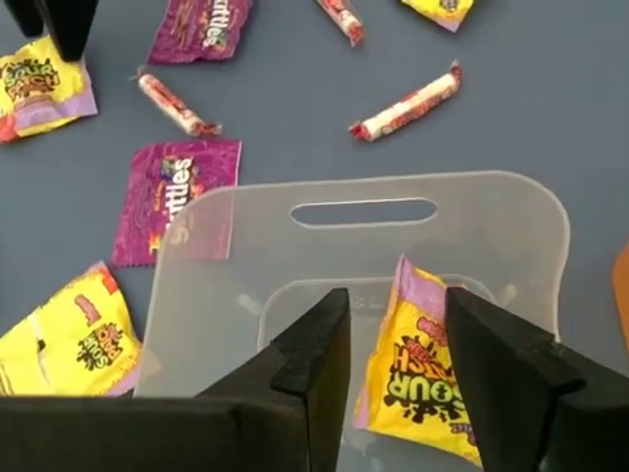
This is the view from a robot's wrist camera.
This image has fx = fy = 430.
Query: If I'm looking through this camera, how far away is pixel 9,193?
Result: 0.295 meters
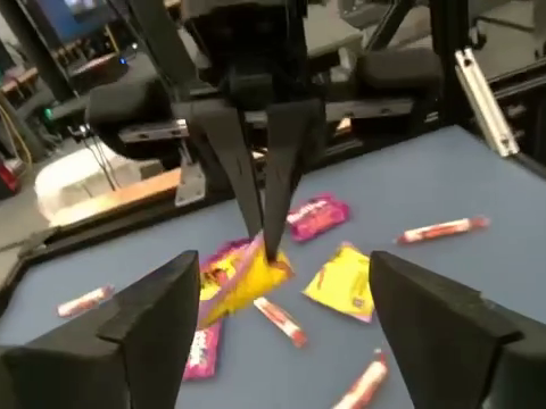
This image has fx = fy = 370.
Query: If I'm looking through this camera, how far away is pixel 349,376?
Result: 0.302 meters
